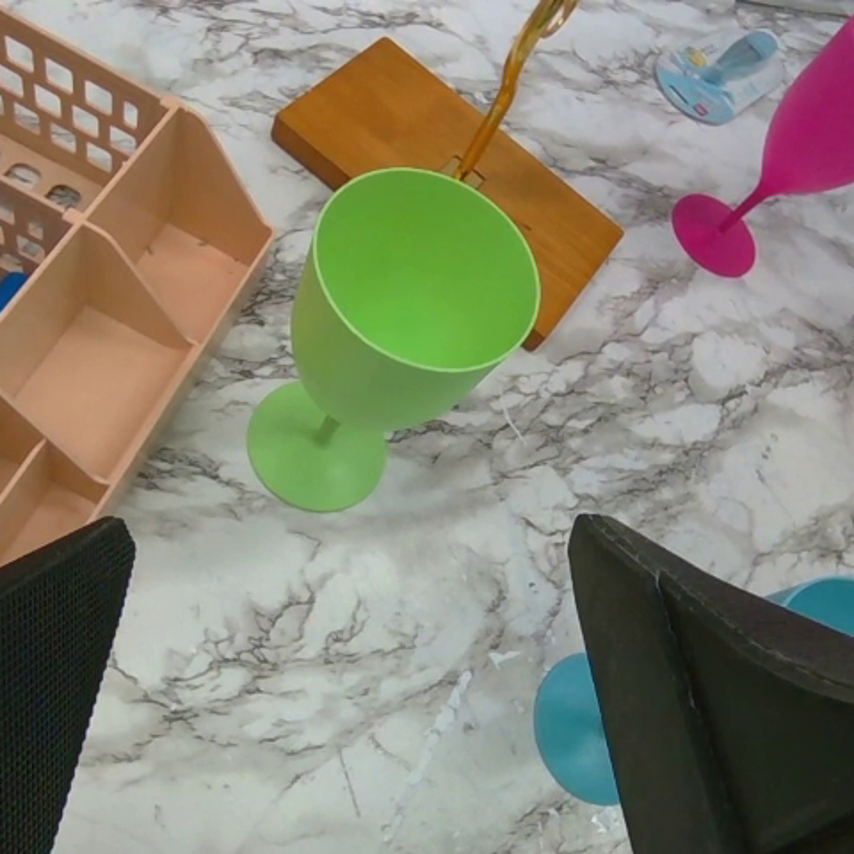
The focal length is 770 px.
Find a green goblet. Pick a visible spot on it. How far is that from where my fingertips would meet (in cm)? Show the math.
Where the fingertips would meet: at (348, 533), depth ≈ 14.9 cm
Green goblet: at (418, 294), depth ≈ 32.6 cm
Ahead = object depth − fingertip depth = 32.6 − 14.9 = 17.7 cm
Right of the fingertips ≈ 2.1 cm
Down from the fingertips ≈ -7.9 cm
Straight-line distance = √(ahead² + right² + down²) = √(17.7² + 2.1² + (-7.9)²) = 19.5 cm
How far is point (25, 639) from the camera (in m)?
0.104
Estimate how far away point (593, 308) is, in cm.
51.1
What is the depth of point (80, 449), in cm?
34.3
